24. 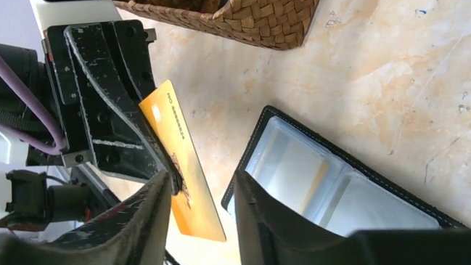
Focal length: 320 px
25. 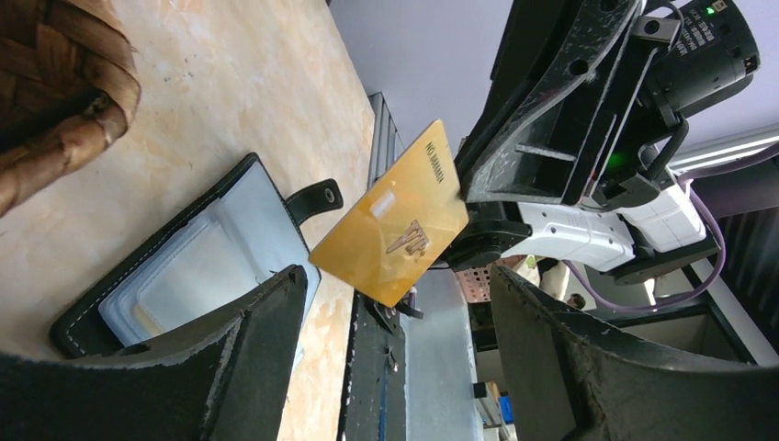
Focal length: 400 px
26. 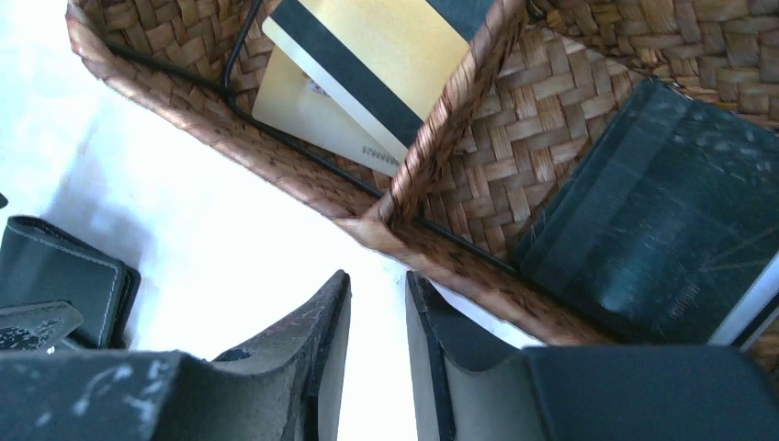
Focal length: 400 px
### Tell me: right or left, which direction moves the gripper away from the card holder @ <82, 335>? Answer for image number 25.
Right.

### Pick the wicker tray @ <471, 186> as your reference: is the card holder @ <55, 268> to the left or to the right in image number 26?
Left.

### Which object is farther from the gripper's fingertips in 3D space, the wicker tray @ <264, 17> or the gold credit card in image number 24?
The wicker tray.

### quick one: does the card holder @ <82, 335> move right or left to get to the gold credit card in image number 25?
Right.

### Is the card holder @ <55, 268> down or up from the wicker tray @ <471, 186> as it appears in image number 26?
Down.

